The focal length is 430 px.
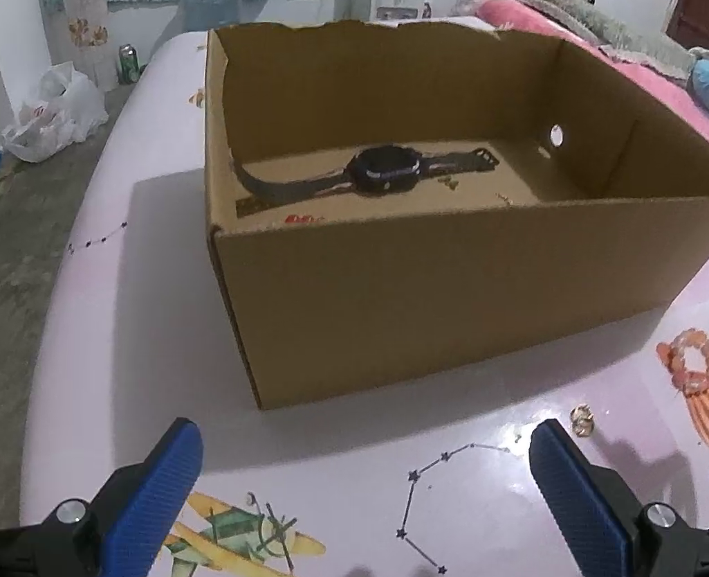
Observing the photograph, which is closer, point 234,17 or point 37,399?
point 37,399

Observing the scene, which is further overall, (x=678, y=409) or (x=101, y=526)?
(x=678, y=409)

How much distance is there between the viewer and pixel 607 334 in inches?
8.77

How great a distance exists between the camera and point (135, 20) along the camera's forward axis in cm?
136.9

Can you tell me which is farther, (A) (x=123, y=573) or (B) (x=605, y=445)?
(B) (x=605, y=445)

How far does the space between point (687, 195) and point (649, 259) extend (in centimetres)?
9.6

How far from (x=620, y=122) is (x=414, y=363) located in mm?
243

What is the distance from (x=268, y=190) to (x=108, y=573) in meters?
0.242

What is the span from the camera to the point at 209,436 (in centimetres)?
17.3

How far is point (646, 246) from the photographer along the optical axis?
0.525 ft

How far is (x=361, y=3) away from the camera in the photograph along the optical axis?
152.8 centimetres

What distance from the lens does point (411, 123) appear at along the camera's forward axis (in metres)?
0.319

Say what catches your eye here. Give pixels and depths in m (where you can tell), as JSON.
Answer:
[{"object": "orange bead bracelet", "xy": [692, 357]}, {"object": "small ring", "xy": [581, 420]}, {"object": "dark watch", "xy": [380, 170], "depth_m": 0.278}, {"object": "open cardboard box", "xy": [429, 301], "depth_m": 0.146}]

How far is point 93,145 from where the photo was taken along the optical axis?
115.1cm

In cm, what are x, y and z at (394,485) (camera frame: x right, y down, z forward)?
(1.7, 8.3, 16.5)

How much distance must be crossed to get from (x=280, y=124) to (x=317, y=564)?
27.3cm

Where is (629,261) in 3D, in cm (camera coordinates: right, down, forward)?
(12.7, -1.4, 16.7)

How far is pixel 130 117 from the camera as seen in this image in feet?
1.173
